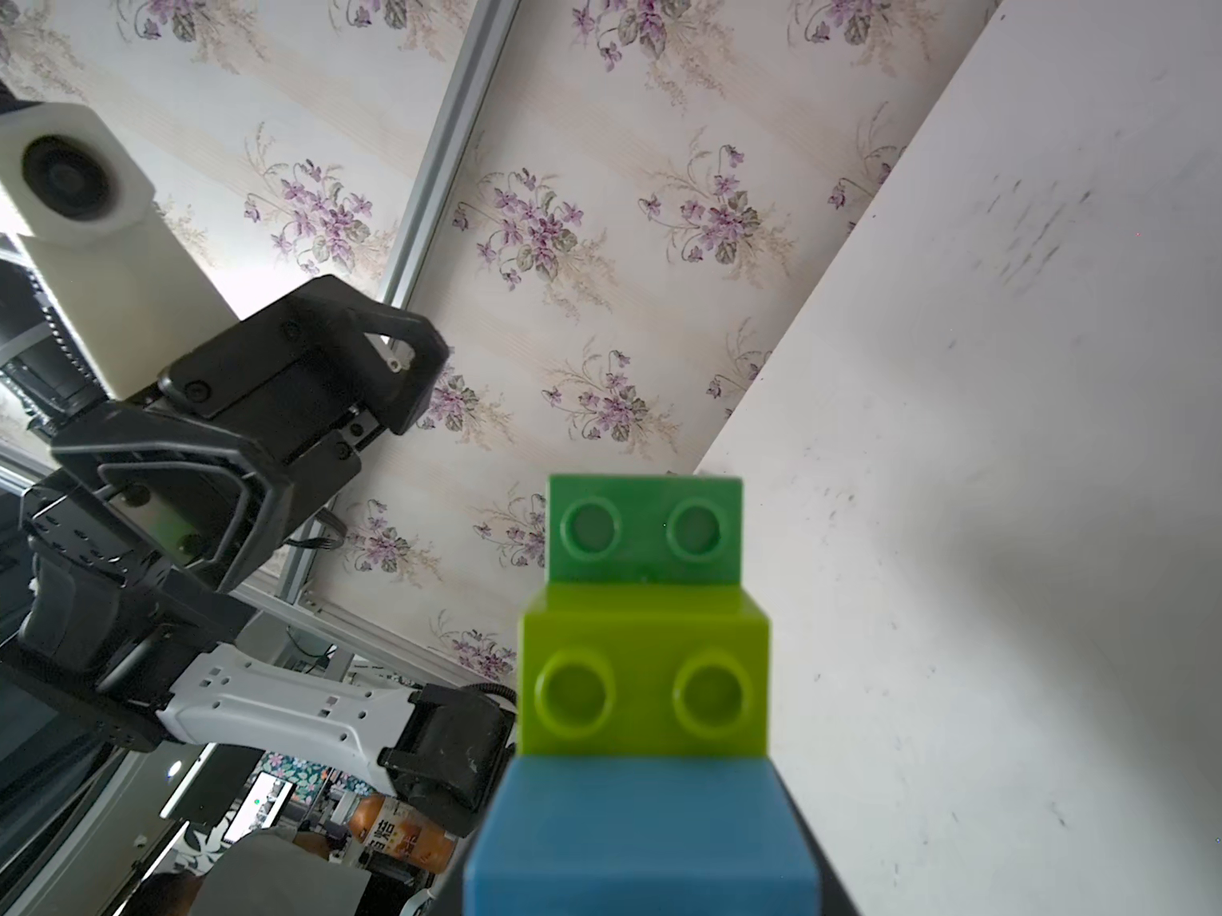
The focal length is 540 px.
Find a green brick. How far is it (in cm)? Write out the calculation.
Pixel: (668, 664)
Edge pixels: (518, 668), (767, 671)
Apparent size = √((767 − 518)² + (671 − 668)²) = 249 px
Physical size ≈ 3.4 cm
Distance from the camera = focal length × physical size / apparent size = 540 × 3.4 / 249 = 7.4 cm
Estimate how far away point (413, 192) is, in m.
0.553
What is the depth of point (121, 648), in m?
0.421
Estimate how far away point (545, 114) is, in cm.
55.9
